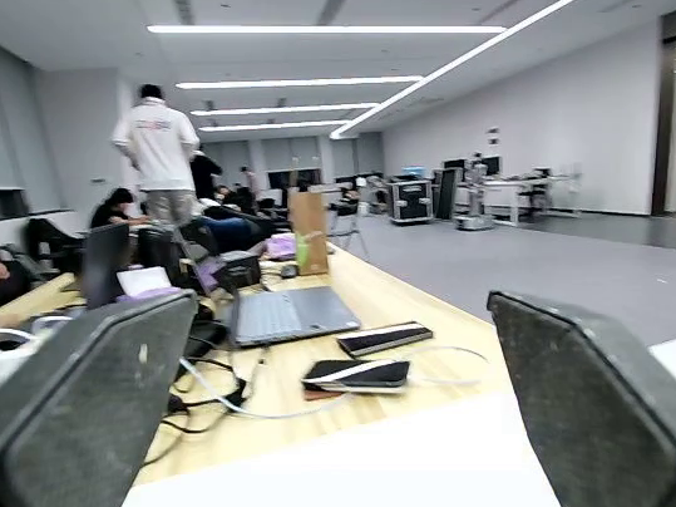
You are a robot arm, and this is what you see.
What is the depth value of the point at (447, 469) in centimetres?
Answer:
35.6 cm.
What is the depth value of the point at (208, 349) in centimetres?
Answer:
70.0 cm.
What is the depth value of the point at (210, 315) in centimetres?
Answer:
83.8 cm.
